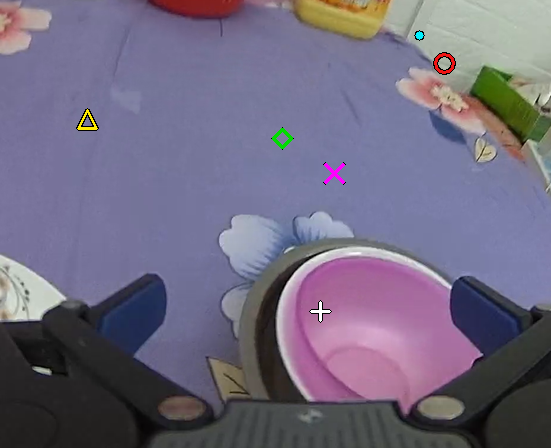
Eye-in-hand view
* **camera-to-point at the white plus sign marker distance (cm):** 22.4
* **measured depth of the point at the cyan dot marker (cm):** 76.8
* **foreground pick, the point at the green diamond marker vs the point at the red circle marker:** point at the green diamond marker
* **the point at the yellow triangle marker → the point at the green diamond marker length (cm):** 16.5
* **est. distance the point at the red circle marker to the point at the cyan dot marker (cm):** 10.1
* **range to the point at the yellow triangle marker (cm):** 31.5
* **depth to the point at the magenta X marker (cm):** 36.0
